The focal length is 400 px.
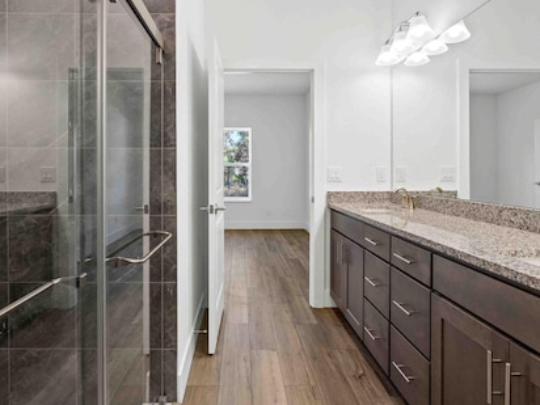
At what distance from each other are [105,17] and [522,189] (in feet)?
6.81

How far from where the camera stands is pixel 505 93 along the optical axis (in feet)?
7.40

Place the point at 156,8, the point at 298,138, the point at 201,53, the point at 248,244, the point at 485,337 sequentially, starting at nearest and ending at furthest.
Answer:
the point at 485,337 < the point at 156,8 < the point at 201,53 < the point at 248,244 < the point at 298,138

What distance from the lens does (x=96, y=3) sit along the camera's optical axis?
3.83ft

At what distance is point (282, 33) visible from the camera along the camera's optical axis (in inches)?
131

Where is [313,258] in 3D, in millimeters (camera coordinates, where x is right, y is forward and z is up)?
(364, 3488, -473)

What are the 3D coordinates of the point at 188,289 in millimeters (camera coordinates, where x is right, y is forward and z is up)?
(-482, 2335, -499)

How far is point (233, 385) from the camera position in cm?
221

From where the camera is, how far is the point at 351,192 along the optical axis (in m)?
3.46

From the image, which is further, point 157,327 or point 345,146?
point 345,146

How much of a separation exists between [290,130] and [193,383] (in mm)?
6126

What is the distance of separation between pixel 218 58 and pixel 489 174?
180 centimetres

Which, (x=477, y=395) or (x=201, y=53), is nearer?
(x=477, y=395)

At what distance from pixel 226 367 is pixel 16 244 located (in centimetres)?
184

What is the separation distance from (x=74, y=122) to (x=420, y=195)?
2.77 metres

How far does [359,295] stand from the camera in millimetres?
2683

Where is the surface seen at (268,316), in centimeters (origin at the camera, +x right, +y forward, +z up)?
(-3, 324, -90)

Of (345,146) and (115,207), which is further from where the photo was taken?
(345,146)

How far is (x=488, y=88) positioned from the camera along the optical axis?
239 centimetres

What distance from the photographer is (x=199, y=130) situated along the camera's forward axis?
3.10 metres

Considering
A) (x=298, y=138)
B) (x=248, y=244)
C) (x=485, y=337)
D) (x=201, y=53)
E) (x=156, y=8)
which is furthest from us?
(x=298, y=138)

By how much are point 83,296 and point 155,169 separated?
912 mm

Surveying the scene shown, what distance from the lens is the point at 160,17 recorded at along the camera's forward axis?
1.93m
